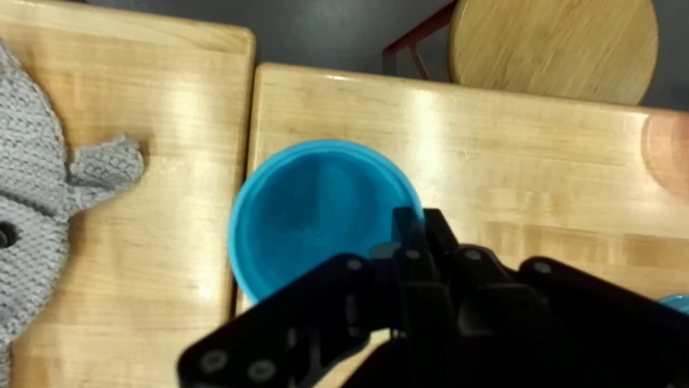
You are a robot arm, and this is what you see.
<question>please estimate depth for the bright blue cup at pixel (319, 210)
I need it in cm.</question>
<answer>21.8 cm</answer>
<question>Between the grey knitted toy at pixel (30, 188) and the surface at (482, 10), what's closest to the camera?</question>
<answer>the grey knitted toy at pixel (30, 188)</answer>
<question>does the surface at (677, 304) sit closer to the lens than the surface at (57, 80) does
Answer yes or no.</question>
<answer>no</answer>
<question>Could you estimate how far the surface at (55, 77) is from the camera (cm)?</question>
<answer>27.6 cm</answer>
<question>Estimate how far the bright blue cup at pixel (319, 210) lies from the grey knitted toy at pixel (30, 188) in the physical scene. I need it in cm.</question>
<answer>20.6 cm</answer>
